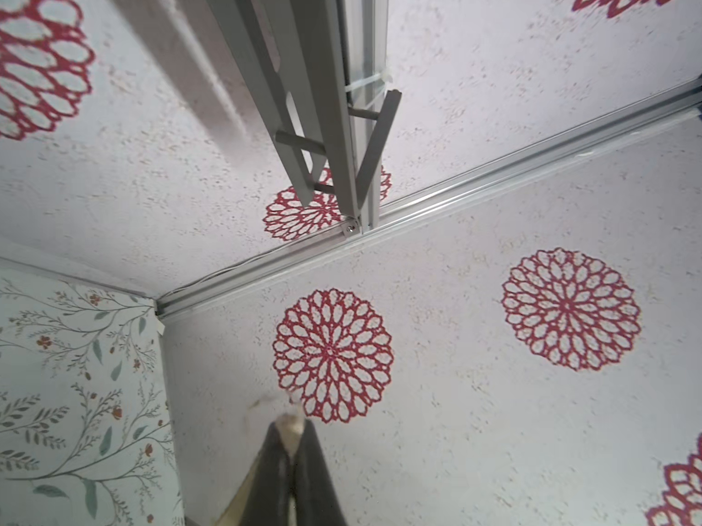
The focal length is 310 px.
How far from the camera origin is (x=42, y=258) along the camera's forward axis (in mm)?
302

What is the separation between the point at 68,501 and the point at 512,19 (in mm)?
604

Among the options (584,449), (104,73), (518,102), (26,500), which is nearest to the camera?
(104,73)

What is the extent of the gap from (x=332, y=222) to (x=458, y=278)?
0.759ft

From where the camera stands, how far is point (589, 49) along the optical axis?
1.301ft

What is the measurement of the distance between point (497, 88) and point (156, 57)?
36.6cm

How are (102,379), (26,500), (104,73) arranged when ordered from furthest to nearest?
(102,379)
(26,500)
(104,73)

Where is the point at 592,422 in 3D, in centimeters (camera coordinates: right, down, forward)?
(32.1, 20.3, 48.5)

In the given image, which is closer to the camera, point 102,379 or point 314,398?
point 102,379

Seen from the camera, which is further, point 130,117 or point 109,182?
point 109,182

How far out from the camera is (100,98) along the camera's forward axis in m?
0.210

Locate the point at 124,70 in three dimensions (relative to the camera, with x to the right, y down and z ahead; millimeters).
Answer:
(-168, -135, 202)

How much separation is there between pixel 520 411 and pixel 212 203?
51.3cm

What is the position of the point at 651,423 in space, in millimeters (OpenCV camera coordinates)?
(384, 196, 480)

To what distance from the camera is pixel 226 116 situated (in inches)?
10.82

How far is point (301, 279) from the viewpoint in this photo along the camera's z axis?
1.904 feet

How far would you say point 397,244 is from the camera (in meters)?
0.584

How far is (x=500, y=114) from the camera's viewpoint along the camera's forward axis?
444mm

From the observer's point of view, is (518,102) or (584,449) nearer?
(518,102)

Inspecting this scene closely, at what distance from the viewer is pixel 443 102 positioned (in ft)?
1.238

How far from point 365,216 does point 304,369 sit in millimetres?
268

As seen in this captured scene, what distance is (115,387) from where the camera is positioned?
0.349 metres

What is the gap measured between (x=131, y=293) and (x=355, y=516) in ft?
1.550
